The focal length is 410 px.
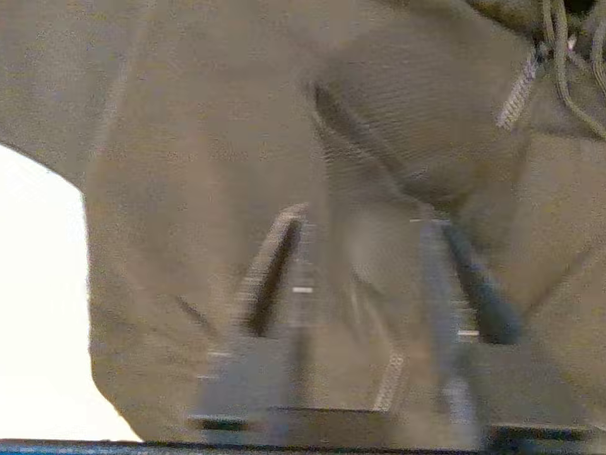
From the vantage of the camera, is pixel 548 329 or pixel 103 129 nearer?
pixel 548 329

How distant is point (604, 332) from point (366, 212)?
0.173m

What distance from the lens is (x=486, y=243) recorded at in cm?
26.3

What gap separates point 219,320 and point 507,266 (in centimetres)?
21.6

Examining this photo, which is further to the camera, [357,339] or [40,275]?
[40,275]

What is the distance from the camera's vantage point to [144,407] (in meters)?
0.374

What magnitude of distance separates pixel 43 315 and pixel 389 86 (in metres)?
0.353

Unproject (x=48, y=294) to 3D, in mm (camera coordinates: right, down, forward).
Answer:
(-222, 58, 370)

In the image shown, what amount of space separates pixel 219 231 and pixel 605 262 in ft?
0.864

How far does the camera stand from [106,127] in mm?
333

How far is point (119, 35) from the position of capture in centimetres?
32.5

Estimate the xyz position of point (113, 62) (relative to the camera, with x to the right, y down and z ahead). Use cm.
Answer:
(-14.7, -12.9, 32.8)

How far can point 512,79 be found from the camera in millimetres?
257

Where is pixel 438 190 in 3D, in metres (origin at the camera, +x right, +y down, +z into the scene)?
(0.093, -0.025, 0.271)

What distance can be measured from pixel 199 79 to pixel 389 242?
18.5 cm

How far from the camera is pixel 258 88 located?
0.299 m

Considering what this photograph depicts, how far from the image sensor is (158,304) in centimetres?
33.6

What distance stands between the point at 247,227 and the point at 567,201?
219 mm

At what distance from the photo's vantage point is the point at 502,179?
261 mm

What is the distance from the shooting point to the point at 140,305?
34.0cm

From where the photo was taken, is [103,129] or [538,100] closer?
[538,100]
